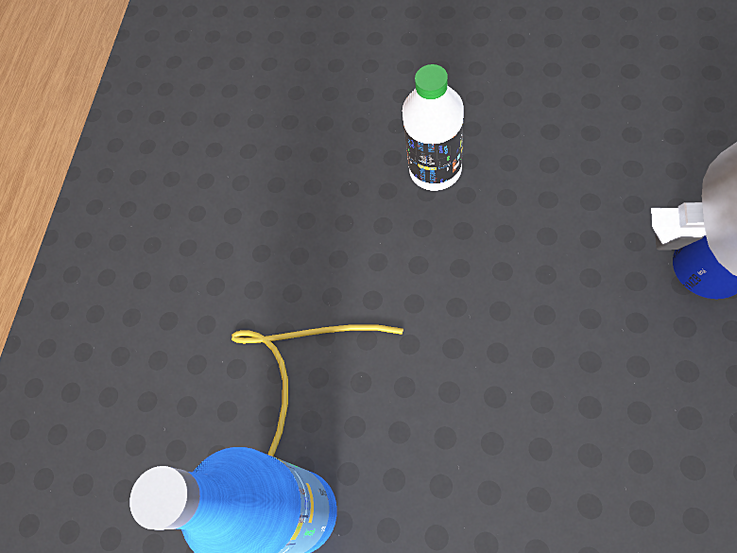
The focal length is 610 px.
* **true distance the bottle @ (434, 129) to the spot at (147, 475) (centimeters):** 41.2
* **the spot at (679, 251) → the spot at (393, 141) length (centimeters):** 33.3
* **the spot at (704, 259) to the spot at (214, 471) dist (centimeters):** 46.0
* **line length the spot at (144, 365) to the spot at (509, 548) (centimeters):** 41.2
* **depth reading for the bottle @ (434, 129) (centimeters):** 59.3
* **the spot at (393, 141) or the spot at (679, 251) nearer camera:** spot at (679, 251)
